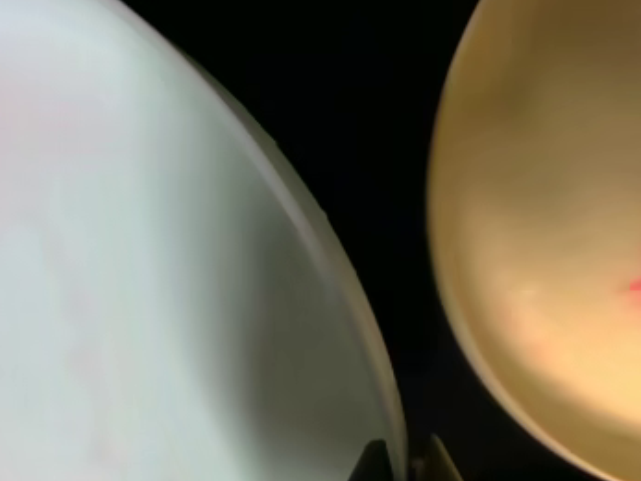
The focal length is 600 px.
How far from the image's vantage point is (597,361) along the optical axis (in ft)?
0.524

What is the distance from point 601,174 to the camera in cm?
15.3

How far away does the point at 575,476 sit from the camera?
17.1cm

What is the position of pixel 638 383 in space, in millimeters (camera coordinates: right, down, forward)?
(91, 41, 161)

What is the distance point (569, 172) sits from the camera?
0.502 ft

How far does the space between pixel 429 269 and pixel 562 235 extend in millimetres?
37

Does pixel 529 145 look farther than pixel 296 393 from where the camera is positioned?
Yes

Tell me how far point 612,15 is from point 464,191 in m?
0.056

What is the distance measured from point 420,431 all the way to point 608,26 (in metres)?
0.121

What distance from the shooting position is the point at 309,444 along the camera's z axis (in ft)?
0.365

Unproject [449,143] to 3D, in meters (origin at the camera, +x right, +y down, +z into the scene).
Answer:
(0.033, -0.025, 0.152)

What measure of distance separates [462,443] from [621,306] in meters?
0.061

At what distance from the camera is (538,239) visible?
0.157 m

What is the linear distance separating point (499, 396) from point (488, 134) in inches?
2.77

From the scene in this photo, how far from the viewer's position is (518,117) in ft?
0.495

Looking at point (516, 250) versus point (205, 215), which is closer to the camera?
point (205, 215)

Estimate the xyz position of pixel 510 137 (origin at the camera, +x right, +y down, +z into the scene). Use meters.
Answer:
(0.049, -0.027, 0.152)

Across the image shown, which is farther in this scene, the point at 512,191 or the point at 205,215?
the point at 512,191

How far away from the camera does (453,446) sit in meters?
0.173

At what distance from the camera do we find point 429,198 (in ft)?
0.520
